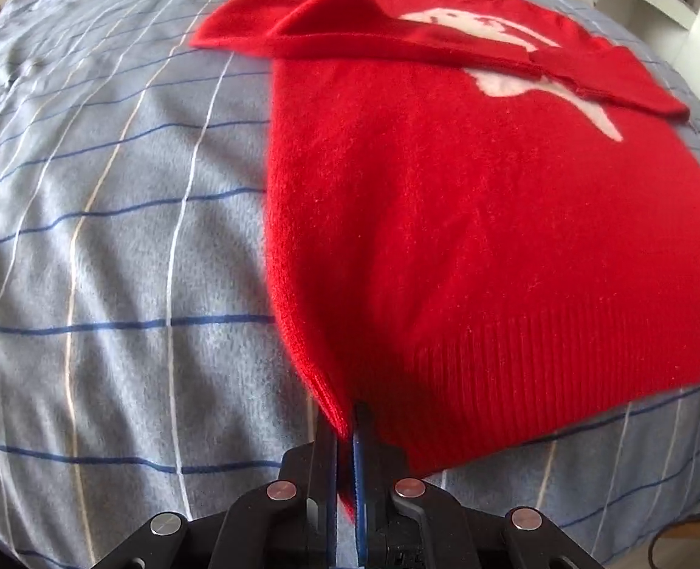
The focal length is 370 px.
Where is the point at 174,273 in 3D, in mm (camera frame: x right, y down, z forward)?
(-65, -5, 127)

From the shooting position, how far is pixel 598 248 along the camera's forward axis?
0.14 m

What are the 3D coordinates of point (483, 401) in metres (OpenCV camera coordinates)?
(0.046, 0.039, 0.118)

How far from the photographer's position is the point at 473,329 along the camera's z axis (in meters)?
0.12

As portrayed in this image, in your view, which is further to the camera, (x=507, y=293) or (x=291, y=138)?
(x=291, y=138)

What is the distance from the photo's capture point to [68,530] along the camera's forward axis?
0.09 metres

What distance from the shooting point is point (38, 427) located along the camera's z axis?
0.10m

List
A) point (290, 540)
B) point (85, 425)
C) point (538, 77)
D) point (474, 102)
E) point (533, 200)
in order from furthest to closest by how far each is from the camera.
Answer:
point (538, 77)
point (474, 102)
point (533, 200)
point (85, 425)
point (290, 540)

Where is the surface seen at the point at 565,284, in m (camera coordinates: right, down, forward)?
(0.086, -0.002, 0.131)

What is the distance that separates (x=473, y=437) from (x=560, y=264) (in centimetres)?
7.6

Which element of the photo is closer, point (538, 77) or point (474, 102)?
point (474, 102)

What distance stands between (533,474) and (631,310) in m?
0.08

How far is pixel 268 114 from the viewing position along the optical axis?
17.1 cm

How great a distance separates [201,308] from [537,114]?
0.20 m

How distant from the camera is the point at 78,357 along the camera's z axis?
114 mm

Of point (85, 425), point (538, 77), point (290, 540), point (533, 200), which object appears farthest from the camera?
point (538, 77)

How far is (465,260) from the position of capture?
0.13 meters

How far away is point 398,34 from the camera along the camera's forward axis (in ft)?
0.70

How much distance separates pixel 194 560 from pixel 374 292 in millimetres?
97

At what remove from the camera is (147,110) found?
6.82 inches

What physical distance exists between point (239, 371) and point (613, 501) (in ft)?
0.62

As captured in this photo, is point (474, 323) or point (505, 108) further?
point (505, 108)

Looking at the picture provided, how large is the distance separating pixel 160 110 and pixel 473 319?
7.45 inches
